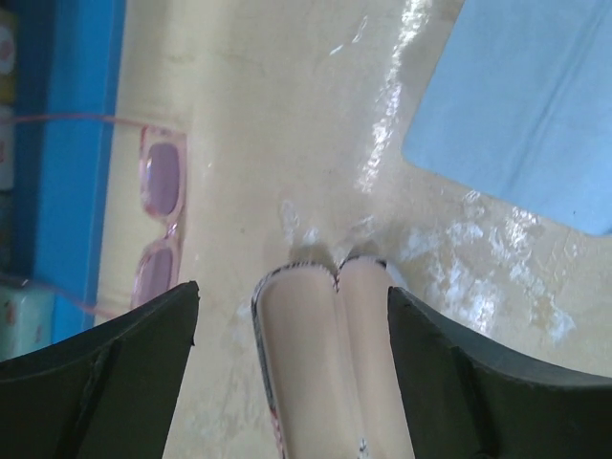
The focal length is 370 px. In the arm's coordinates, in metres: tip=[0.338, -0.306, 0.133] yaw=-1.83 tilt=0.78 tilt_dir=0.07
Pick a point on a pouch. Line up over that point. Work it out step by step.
Pouch: at (315, 382)
Spot straight below the gripper: (349, 250)
Error right in the image: about -0.022 m
Error up in the image: about -0.098 m
Image right, in the arm's axes = (cos(yaw), sin(yaw)) = (cos(-1.83), sin(-1.83)) = (-0.256, -0.967)
Image up, in the arm's axes = (-sin(yaw), cos(yaw)) = (0.967, -0.256)
Move = error right * image right + error up * image up = -0.022 * (-0.256, -0.967) + (-0.098) * (0.967, -0.256) = (-0.089, 0.046) m
Goal = tip + move = (0.338, -0.306) + (-0.089, 0.046) = (0.249, -0.260) m
Length of the move = sqrt((-0.089)^2 + 0.046^2) = 0.100 m
Lined up before moving (within 0.02 m)? 0.100 >= 0.02, so no
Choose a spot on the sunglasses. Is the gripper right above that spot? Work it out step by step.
Sunglasses: at (165, 182)
Spot straight below the gripper: (349, 250)
Error right in the image: about -0.127 m
Error up in the image: about 0.046 m
Image right, in the arm's axes = (cos(yaw), sin(yaw)) = (cos(-1.83), sin(-1.83)) = (-0.256, -0.967)
Image up, in the arm's axes = (-sin(yaw), cos(yaw)) = (0.967, -0.256)
Move = error right * image right + error up * image up = -0.127 * (-0.256, -0.967) + 0.046 * (0.967, -0.256) = (0.077, 0.111) m
Goal = tip + move = (0.338, -0.306) + (0.077, 0.111) = (0.415, -0.195) m
Length of the move = sqrt(0.077^2 + 0.111^2) = 0.135 m
Lined up (within 0.02 m)? 0.135 >= 0.02, so no
